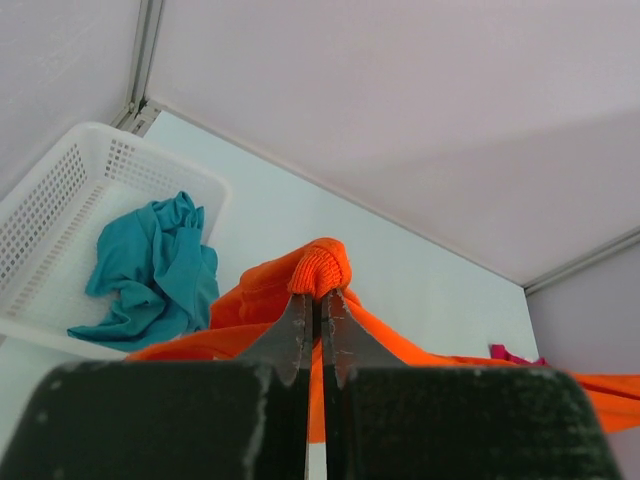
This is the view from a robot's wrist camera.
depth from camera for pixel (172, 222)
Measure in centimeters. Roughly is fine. 63 centimeters
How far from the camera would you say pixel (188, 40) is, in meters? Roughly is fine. 0.73 meters
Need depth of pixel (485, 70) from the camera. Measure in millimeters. 706 millimeters
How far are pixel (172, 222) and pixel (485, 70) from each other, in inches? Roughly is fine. 24 inches
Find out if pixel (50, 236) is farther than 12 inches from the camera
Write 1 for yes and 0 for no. 1
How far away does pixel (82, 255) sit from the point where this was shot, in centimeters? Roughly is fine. 60 centimeters
